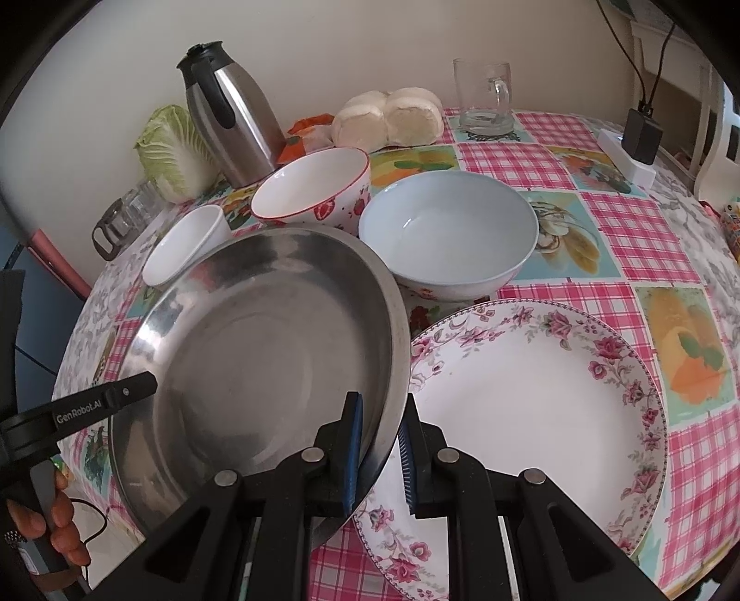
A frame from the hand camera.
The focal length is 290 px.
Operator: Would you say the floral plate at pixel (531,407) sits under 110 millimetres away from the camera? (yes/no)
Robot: no
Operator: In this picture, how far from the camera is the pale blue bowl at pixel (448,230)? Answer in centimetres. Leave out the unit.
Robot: 19.3
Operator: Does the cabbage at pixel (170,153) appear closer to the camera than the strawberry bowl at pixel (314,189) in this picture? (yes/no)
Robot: no
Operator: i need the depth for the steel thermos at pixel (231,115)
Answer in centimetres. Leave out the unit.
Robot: 26.8
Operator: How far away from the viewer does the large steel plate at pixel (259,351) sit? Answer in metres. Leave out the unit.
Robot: 0.180
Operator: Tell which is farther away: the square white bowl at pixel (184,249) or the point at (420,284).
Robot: square white bowl at pixel (184,249)
